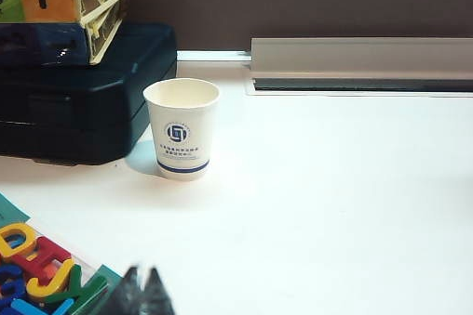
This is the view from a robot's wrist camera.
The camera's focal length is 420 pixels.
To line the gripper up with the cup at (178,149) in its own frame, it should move 0.2 cm right and 14.3 cm down.
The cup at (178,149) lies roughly 30.5 cm from the fingertips.
